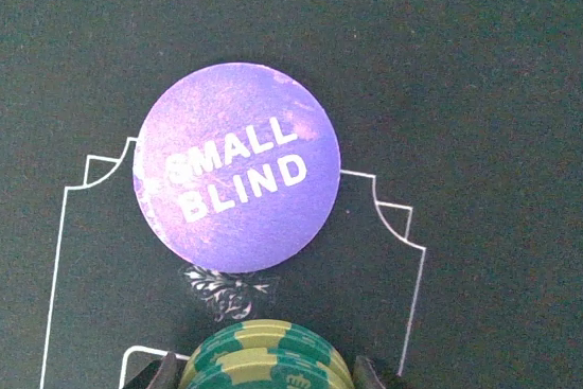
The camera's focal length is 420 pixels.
**Locate the Small Blind disc with one point. (Use "skip" if it's out of view.)**
(235, 166)

